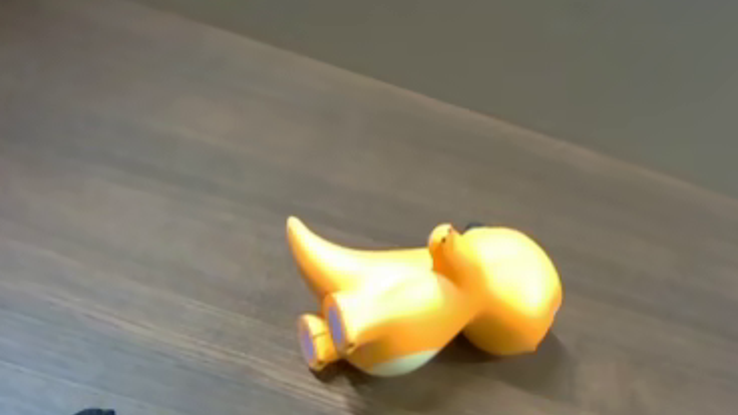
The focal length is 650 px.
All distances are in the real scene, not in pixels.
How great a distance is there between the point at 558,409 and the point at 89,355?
9.00 inches

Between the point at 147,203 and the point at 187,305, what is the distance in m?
0.090

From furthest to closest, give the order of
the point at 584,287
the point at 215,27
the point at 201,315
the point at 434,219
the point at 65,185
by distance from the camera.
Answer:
the point at 215,27
the point at 434,219
the point at 584,287
the point at 65,185
the point at 201,315

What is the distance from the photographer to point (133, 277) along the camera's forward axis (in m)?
0.349

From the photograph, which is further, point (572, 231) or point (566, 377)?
point (572, 231)

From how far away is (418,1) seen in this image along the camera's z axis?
1.932 ft

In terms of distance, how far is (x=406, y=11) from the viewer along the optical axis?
596 millimetres

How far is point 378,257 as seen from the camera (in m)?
0.308

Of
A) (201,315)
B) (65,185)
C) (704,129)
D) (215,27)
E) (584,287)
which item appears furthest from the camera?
(215,27)

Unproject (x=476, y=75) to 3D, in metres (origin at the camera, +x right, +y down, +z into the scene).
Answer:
(0.103, -0.125, 0.610)

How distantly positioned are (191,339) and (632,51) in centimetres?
44.6

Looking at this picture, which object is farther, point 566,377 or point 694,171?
point 694,171

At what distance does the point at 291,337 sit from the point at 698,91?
0.439 meters

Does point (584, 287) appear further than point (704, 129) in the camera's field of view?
No

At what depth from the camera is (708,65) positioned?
21.53 inches

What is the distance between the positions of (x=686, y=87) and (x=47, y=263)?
0.517 meters

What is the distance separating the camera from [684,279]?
0.462m

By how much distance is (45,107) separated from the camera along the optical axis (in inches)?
18.39

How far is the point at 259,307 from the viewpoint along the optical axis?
1.149ft

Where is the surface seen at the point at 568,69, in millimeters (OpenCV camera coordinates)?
(184, -127, 583)

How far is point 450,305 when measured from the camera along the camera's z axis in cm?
30.6

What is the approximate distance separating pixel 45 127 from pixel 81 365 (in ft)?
0.685

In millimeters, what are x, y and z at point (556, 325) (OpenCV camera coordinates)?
(116, 73, 390)
